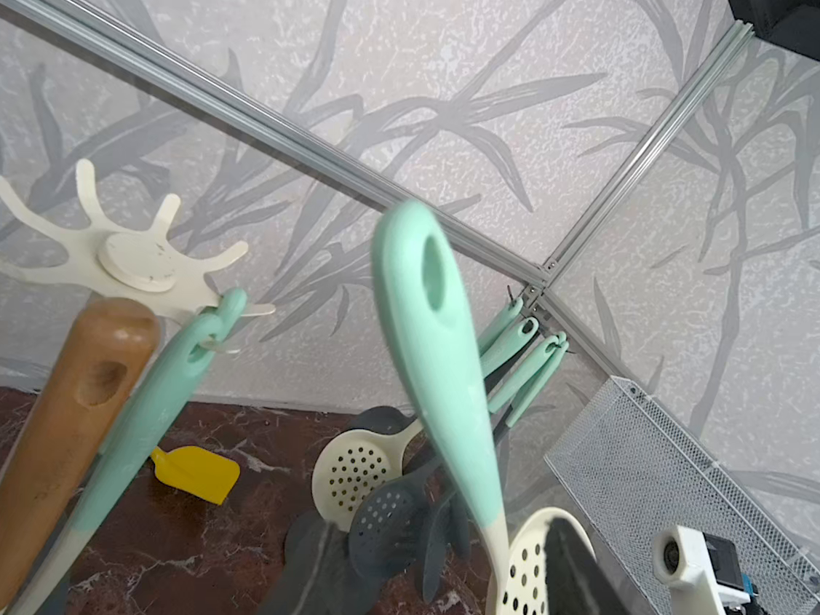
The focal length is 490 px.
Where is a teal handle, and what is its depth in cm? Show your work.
Pixel: (156, 403)
Opposite edges: (69, 529), (234, 289)
Apparent size = √((234 − 69)² + (529 − 289)²) = 291 px
True size ≈ 11.0 cm
Distance from the camera = focal length × true size / apparent size = 490 × 11.0 / 291 = 18.5 cm
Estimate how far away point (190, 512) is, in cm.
56.7
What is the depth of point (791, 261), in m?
0.762
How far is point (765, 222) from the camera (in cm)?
80.0
